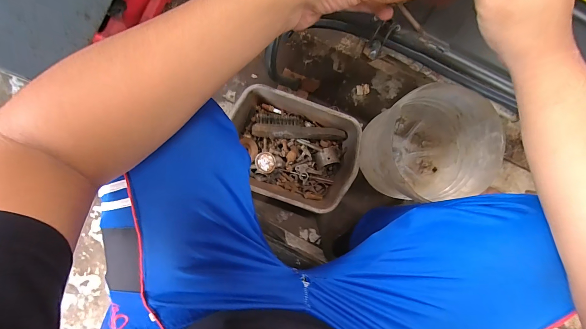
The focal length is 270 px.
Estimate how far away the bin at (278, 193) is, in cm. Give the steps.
Opposite edges: (229, 117), (358, 162)
Actual size ≈ 36.6 cm
Apparent size = √((358 − 229)² + (162 − 117)²) = 137 px
Depth = focal length × actual size / apparent size = 270 × 36.6 / 137 = 72.1 cm
